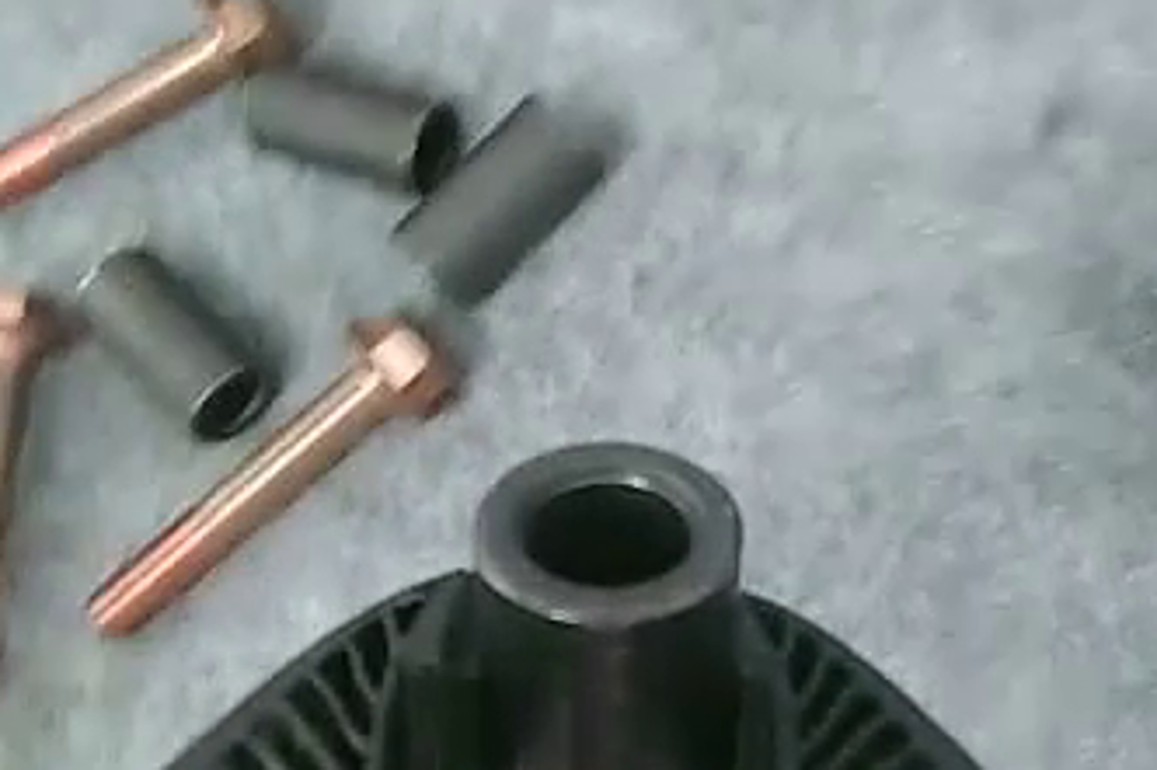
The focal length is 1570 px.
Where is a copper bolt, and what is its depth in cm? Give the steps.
Location: (402, 374)
Edge pixels: (129, 633), (427, 335)
Size in the image = sqrt((427 - 129)**2 + (633 - 335)**2) = 421 px
Actual size ~ 7.4 cm
Depth = focal length * actual size / size in the image = 1570 * 7.4 / 421 = 27.6 cm
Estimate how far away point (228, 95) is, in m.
0.29
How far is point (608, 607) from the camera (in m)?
0.11
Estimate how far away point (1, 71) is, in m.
0.31
